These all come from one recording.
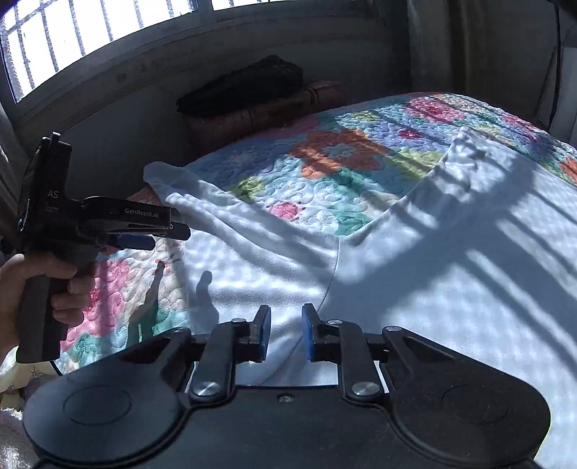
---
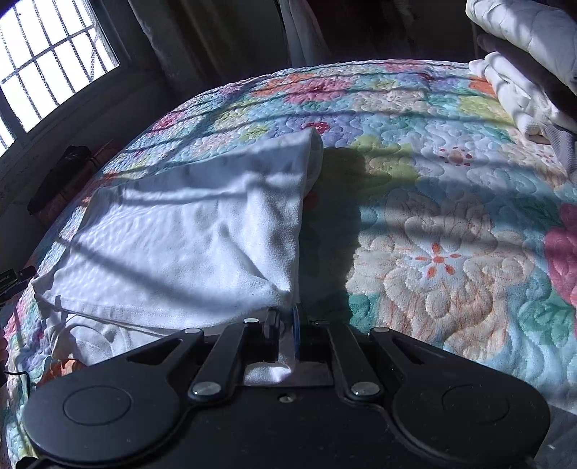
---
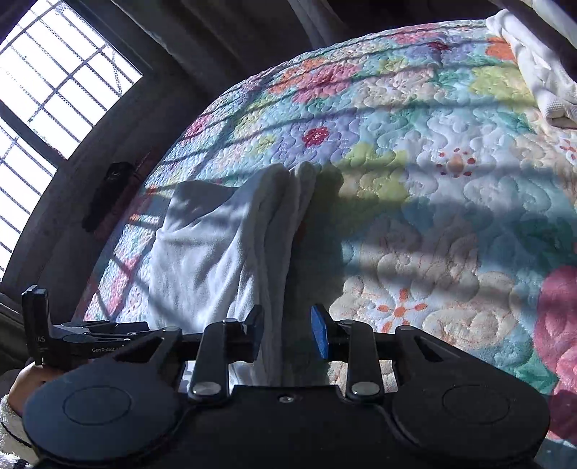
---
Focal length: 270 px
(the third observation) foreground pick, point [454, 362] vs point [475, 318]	Point [454, 362]
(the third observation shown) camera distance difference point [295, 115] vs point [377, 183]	185 millimetres
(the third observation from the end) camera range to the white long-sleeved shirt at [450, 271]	229 millimetres
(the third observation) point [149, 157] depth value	962 millimetres
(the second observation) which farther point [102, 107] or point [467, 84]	Point [102, 107]
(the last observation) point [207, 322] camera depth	265 millimetres
